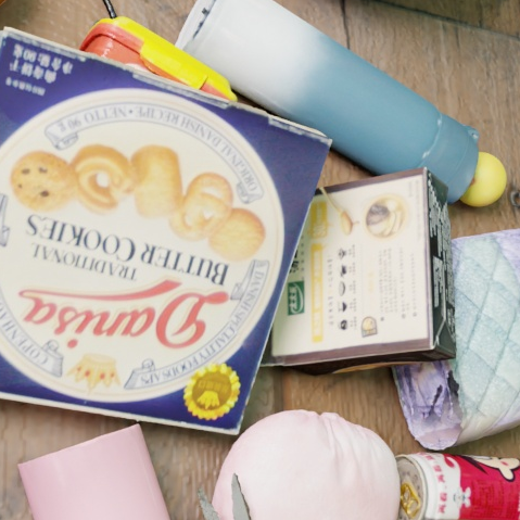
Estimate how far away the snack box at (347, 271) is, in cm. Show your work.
Opposite edges: (359, 180), (359, 368)
True size ~ 11.8 cm
Size in the image = 368 - 180 = 188 px
Focal length ~ 1000 px
Distance = focal length * true size / size in the image = 1000 * 11.8 / 188 = 62.8 cm
